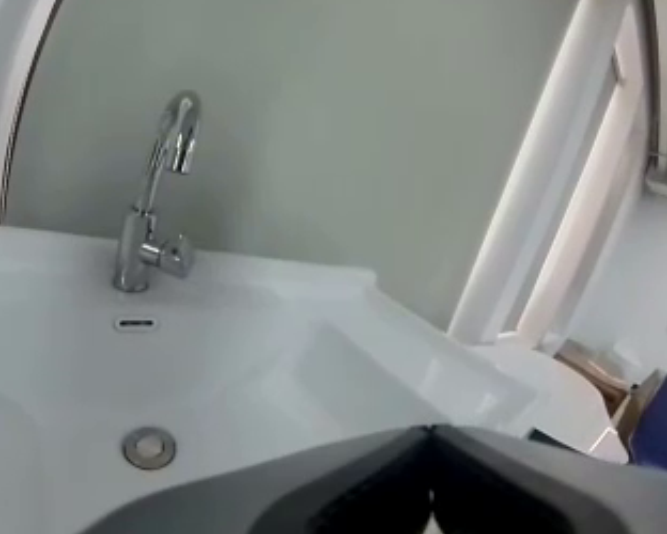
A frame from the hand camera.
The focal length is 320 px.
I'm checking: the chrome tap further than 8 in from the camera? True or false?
true
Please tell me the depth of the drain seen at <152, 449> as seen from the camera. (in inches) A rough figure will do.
approximately 14 in
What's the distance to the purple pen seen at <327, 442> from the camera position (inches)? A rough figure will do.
can't see any purple pen
